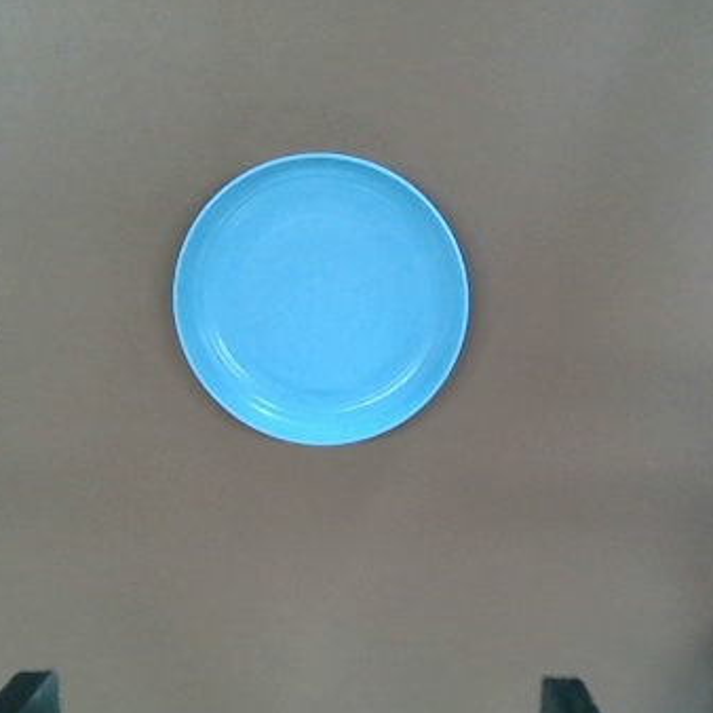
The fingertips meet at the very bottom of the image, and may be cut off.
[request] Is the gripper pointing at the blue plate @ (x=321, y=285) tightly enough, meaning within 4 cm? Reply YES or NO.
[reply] NO
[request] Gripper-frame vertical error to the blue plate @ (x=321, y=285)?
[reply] 9.1 cm up
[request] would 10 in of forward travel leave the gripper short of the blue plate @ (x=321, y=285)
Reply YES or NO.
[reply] YES
